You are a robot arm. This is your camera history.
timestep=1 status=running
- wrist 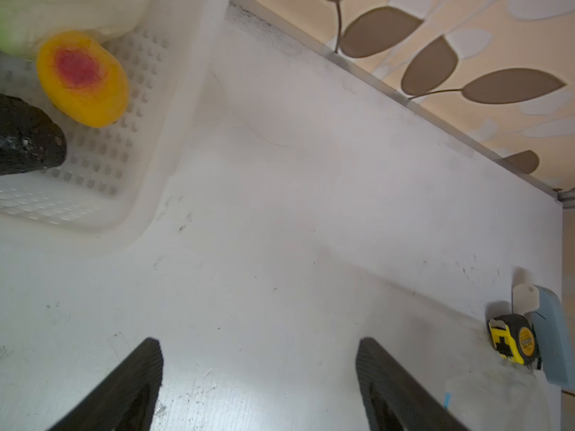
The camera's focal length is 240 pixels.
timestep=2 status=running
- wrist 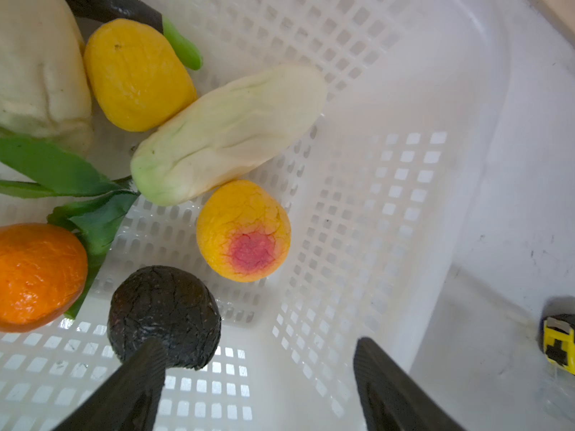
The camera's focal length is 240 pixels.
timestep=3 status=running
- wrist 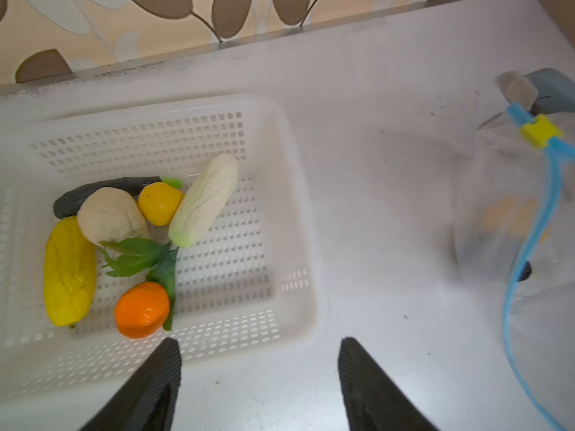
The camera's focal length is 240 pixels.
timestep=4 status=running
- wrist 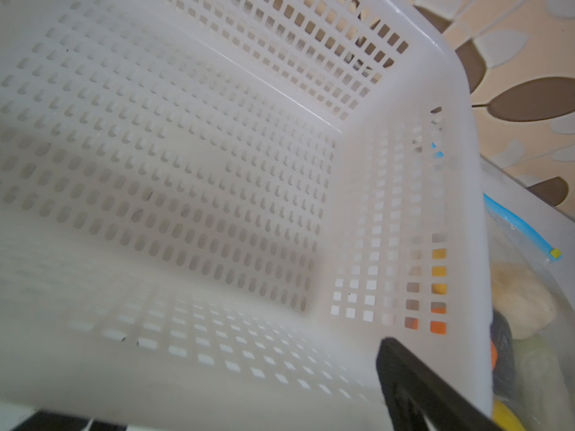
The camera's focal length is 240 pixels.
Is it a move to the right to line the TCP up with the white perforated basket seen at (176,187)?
No
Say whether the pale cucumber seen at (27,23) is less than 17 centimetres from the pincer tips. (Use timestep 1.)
No
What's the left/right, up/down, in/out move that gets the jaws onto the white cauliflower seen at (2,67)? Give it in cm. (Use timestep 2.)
10.1 centimetres left, 9.4 centimetres up and 4.9 centimetres forward from the fingertips.
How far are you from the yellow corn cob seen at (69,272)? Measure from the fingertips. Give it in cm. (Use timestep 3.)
Looks like 29.4 centimetres.
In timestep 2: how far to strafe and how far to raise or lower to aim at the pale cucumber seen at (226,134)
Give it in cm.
I'd say 1.8 centimetres left and 6.4 centimetres up.
